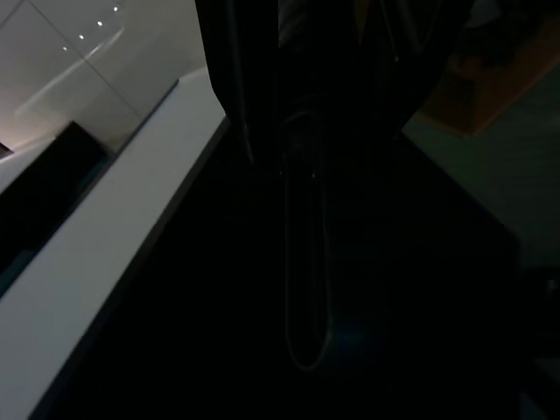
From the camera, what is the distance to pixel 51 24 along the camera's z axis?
2.984 feet

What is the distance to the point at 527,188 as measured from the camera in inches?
33.20

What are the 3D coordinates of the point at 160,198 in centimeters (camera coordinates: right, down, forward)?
(-17.7, -2.7, 51.4)

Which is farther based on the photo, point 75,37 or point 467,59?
point 75,37

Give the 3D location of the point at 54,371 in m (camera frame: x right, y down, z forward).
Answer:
(-0.238, 0.165, 0.362)

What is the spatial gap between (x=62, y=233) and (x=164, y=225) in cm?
31.9

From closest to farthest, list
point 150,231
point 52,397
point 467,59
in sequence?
point 52,397 → point 150,231 → point 467,59

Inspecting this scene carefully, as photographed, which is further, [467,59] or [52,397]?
[467,59]

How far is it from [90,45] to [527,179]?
3.847ft

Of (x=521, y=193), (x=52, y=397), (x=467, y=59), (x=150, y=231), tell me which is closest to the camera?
(x=52, y=397)

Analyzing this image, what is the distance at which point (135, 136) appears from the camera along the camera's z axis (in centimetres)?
80.1

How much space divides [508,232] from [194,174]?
2.911ft

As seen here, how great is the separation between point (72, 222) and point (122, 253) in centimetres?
26.9

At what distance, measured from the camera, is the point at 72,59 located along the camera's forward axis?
97.8 centimetres

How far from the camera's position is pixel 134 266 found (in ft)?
1.396

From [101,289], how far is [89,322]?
0.046 metres

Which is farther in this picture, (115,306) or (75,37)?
(75,37)

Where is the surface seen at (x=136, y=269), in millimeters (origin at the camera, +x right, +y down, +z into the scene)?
(-174, 65, 420)

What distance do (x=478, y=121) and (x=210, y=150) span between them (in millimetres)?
472

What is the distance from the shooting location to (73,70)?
1.006 meters

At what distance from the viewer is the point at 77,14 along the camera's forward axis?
86.0cm

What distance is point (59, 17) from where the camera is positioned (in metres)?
0.883

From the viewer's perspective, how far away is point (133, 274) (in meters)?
0.415
